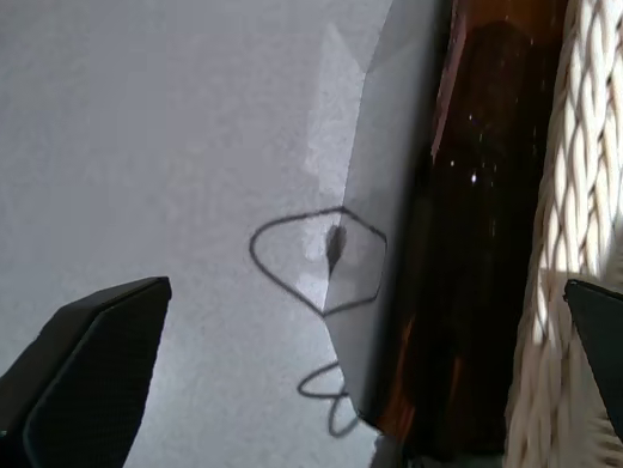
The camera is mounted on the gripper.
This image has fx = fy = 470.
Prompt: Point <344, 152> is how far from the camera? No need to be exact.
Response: 0.50 m

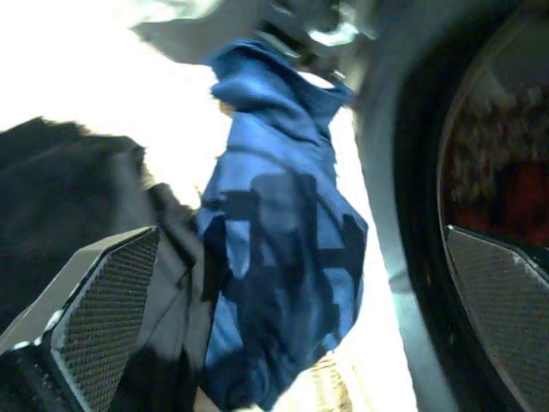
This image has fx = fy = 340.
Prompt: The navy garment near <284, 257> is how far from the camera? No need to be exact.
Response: 0.22 m

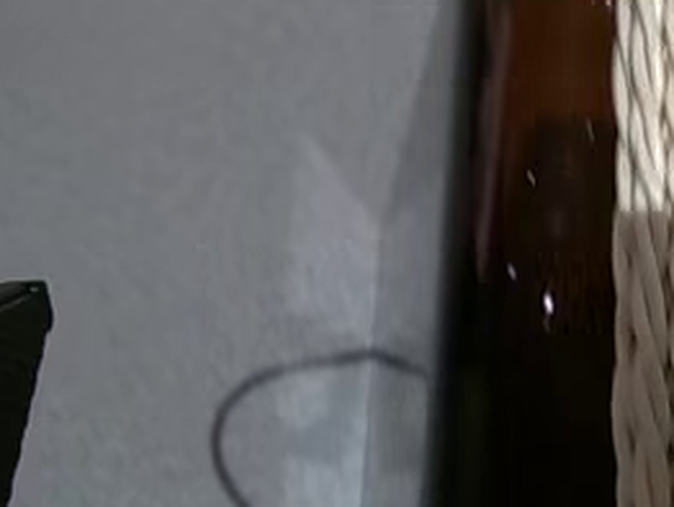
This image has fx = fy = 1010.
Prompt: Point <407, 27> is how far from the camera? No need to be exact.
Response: 0.56 m

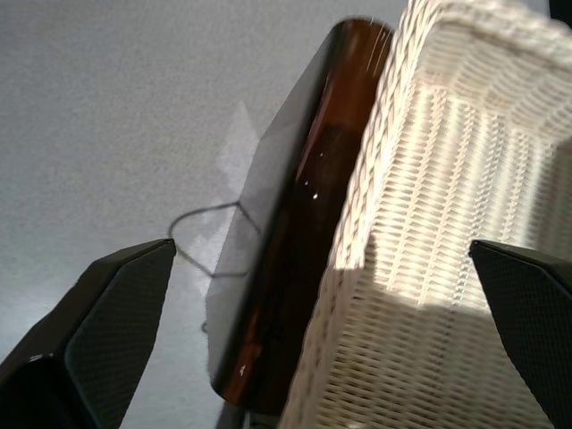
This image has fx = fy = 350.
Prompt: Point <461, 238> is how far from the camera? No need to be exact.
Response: 0.22 m

